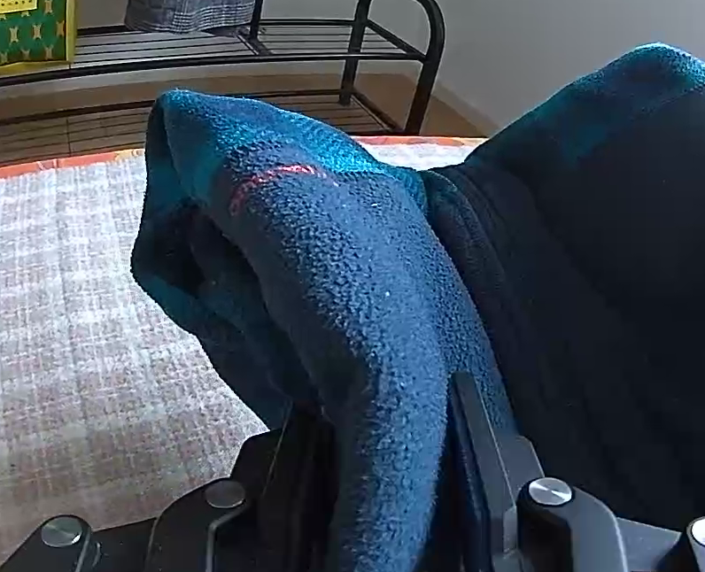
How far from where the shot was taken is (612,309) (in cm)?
16.2

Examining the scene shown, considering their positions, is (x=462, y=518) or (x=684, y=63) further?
(x=684, y=63)

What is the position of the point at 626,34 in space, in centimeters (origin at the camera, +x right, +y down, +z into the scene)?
(61.2, -55.9, 102.0)

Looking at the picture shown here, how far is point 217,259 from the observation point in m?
0.13

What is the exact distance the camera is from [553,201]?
0.19m

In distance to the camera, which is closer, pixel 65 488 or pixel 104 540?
pixel 104 540

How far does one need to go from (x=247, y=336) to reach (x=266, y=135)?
48 mm

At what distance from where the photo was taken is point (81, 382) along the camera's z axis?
0.28m

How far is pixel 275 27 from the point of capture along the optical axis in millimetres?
1162

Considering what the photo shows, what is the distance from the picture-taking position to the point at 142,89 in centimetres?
119.3

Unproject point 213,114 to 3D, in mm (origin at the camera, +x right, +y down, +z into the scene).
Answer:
(-37, -45, 136)

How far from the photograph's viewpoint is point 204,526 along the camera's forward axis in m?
0.07

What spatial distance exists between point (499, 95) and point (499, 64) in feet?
0.29

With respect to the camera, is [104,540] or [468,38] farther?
[468,38]

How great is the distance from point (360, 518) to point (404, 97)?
148.2 cm

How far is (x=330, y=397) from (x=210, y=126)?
3.08 inches

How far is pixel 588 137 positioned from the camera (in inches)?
7.20

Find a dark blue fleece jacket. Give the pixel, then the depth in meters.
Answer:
(631, 258), 0.161 meters
